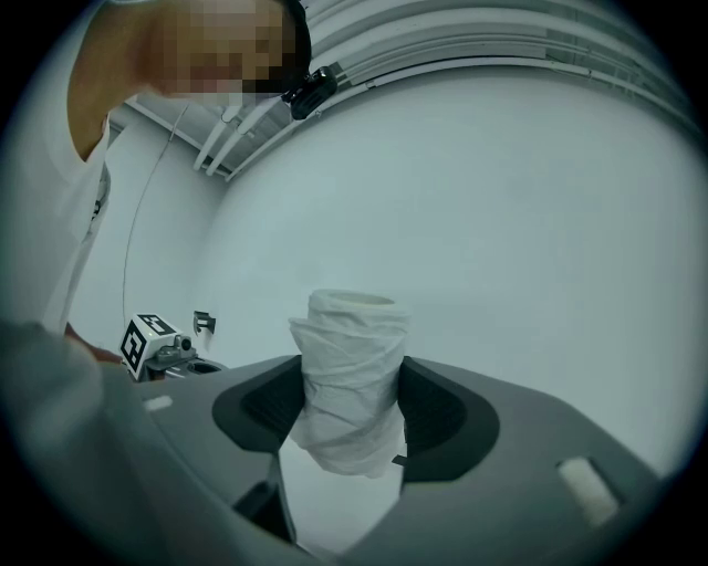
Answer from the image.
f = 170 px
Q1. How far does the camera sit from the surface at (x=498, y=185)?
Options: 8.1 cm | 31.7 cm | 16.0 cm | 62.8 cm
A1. 31.7 cm

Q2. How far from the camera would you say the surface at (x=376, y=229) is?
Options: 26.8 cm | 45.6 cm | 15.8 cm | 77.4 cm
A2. 45.6 cm

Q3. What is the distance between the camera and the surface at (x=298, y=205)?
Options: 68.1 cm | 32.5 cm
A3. 68.1 cm

